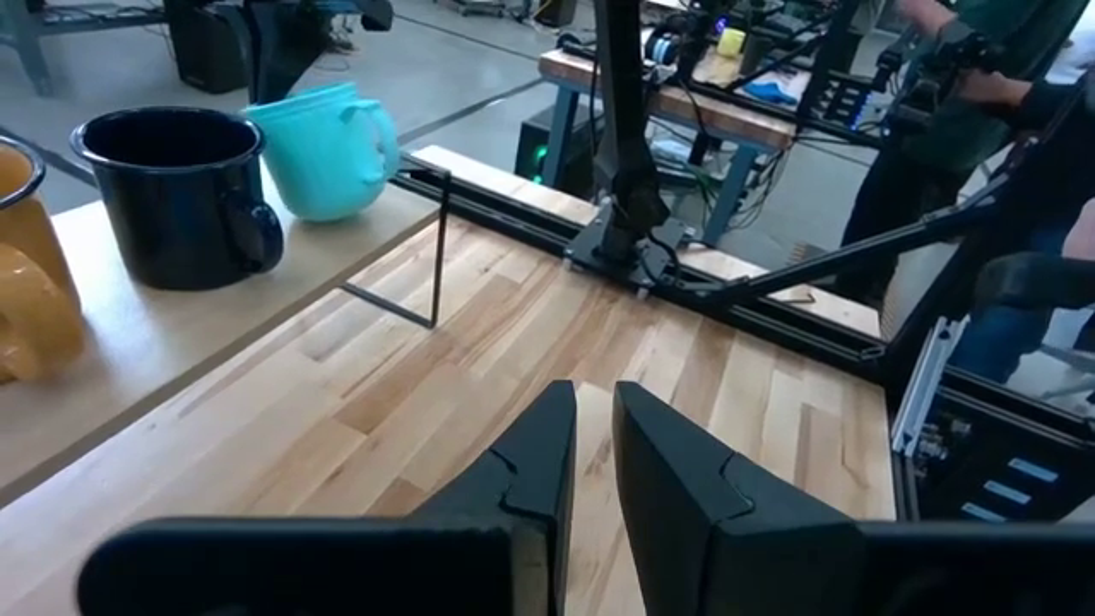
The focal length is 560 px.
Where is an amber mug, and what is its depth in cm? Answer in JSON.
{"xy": [40, 300], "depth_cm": 25.0}
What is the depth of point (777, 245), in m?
2.762
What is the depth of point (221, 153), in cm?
38.6
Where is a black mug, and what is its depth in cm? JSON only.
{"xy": [173, 154], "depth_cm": 38.1}
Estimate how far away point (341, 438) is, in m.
0.477
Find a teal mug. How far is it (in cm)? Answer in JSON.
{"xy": [329, 129], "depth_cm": 41.3}
